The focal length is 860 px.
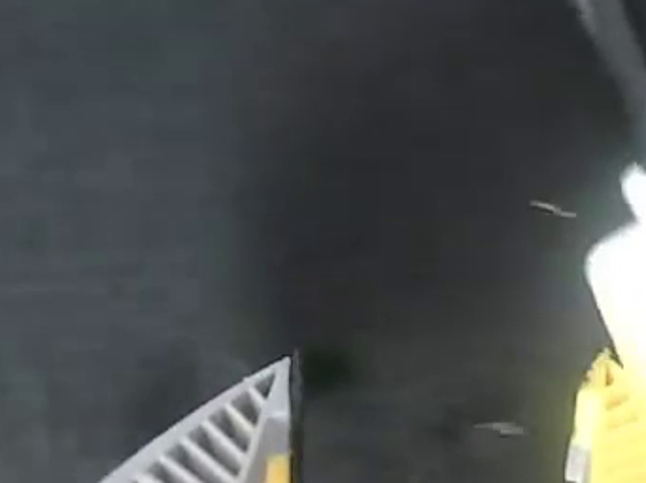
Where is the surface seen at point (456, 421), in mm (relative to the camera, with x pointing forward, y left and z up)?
(127, -20, -27)

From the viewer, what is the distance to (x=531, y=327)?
122 millimetres

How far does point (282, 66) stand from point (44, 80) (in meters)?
0.029

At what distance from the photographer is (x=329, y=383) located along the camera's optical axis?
123mm

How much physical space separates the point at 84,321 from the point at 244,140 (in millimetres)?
34

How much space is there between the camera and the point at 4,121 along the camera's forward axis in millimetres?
110

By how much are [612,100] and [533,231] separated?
20mm

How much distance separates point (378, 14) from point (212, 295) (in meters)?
0.043

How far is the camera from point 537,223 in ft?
0.380

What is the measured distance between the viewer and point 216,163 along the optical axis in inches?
4.36

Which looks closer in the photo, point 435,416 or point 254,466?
point 254,466

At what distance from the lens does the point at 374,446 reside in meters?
0.127

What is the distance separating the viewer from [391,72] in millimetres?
107

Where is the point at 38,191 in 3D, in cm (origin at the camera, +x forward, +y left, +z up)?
(11.3, 3.6, 0.6)

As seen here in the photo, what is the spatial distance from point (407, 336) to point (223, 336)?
2.6 cm

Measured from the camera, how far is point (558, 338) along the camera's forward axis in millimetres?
122

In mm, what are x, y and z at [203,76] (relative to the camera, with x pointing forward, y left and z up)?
(107, 15, 20)

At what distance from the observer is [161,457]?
0.339 feet

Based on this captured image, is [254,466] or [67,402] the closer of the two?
[254,466]

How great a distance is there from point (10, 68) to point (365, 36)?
43 millimetres

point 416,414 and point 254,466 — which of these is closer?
point 254,466
